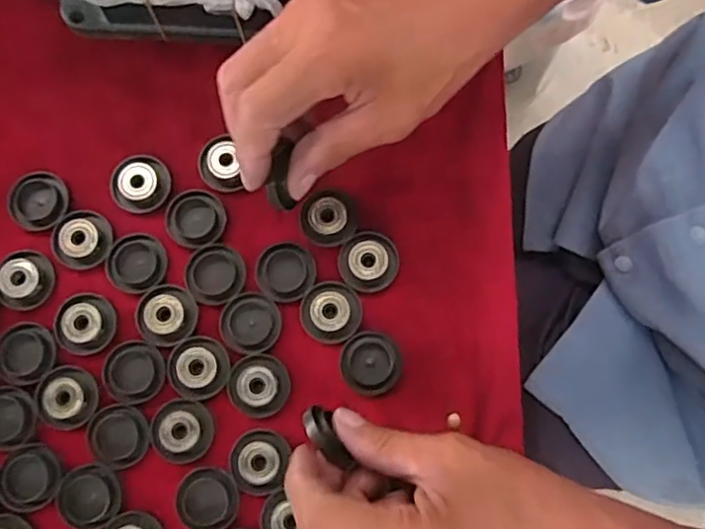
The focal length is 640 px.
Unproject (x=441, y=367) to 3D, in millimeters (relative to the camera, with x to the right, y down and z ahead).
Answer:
(49, 57, 351)

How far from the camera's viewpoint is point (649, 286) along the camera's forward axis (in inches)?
15.96

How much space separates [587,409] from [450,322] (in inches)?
5.13

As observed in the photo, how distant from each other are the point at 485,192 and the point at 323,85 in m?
0.15

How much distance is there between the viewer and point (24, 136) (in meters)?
0.38

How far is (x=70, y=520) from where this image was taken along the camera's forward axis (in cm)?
32.9

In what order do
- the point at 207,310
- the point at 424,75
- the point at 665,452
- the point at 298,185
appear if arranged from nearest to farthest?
the point at 424,75 → the point at 298,185 → the point at 207,310 → the point at 665,452

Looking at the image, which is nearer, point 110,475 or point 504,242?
point 110,475

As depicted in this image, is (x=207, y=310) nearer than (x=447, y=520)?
No

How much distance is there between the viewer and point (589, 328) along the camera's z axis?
0.44m

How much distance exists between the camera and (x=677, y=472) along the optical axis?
1.386 ft

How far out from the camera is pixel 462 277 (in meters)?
0.37

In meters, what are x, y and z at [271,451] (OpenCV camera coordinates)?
(-0.043, 0.099, 0.336)

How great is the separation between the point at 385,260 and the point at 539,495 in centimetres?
14.3

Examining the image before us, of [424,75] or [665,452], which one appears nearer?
[424,75]

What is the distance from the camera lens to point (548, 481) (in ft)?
0.90

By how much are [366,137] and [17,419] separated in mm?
236

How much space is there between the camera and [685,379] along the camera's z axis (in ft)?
1.41

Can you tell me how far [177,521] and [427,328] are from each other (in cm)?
16.8

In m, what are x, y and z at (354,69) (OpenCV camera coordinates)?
(0.001, -0.081, 0.266)

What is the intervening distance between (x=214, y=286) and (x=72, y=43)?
0.18 meters

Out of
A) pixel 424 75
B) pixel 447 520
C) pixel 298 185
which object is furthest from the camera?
pixel 298 185

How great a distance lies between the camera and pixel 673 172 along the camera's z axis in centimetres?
36.6
